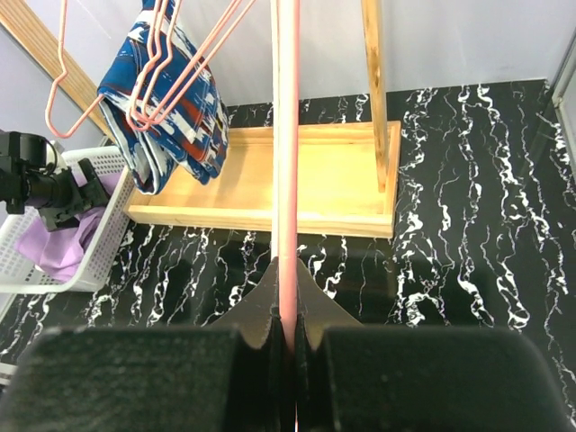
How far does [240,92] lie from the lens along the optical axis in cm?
90.4

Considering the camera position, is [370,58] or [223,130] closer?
[370,58]

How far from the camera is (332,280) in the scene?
609 millimetres

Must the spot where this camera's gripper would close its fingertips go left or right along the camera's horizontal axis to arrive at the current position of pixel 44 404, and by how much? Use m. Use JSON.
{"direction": "left", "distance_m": 0.019}

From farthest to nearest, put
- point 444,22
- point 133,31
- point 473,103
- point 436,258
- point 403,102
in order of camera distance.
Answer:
1. point 403,102
2. point 473,103
3. point 444,22
4. point 436,258
5. point 133,31

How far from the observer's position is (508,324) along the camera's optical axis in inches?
19.79

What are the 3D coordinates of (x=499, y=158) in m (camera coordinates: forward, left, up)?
(0.650, -0.386, 0.114)

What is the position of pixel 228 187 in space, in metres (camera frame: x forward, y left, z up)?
(0.782, 0.140, 0.071)

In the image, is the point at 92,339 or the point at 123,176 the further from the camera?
the point at 123,176

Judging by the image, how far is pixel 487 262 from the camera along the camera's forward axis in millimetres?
557

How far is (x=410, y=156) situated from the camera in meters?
0.705

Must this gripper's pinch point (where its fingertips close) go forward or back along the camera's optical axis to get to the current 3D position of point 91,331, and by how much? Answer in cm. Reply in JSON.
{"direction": "back", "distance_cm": 11.5}

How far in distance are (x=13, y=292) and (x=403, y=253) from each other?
71.9 cm

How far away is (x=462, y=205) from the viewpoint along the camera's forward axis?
620 millimetres

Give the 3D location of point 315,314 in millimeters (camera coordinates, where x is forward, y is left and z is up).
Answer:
(86, -6, -23)

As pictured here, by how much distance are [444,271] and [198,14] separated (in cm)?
69.9

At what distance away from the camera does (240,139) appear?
0.822 meters

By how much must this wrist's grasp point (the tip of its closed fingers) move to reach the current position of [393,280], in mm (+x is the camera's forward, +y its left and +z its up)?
(432, -170, -80)

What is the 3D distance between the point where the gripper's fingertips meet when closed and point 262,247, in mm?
538

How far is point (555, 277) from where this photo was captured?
519 millimetres

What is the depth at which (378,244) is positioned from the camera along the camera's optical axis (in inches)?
24.50

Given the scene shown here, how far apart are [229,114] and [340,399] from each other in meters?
0.961

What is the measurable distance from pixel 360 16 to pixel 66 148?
857 mm

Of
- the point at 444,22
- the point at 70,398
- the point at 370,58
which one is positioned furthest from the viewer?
the point at 444,22

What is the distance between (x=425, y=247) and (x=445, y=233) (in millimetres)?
42

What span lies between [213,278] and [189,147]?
0.251 meters

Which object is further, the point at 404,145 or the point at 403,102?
the point at 403,102
